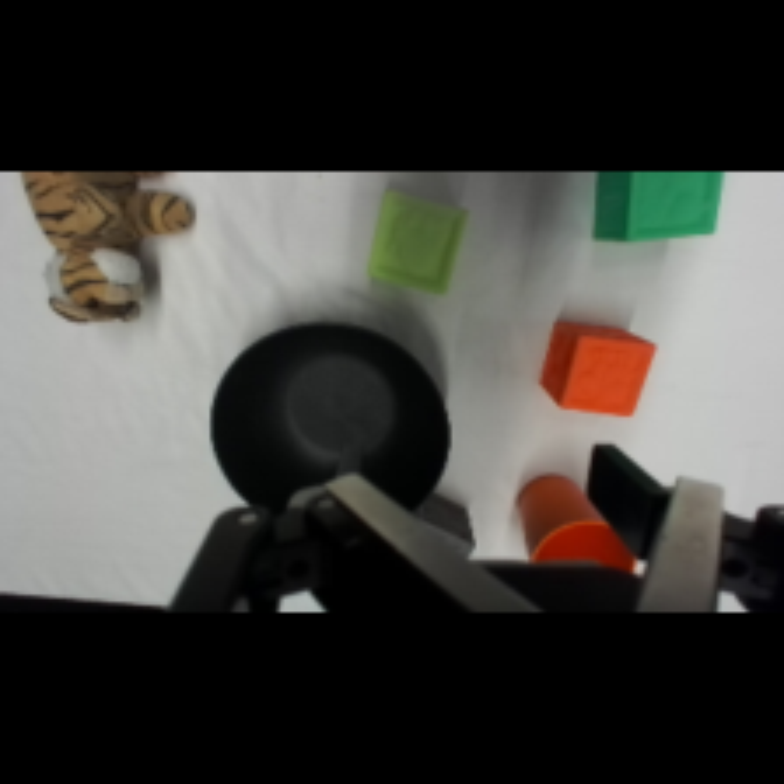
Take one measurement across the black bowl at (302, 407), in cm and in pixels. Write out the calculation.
True size ≈ 17.2 cm
Edges: (215, 418), (446, 418)
Apparent size = 446 - 215 = 231 px
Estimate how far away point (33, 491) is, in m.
0.40
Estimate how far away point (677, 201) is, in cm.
26.2
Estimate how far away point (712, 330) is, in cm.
34.2
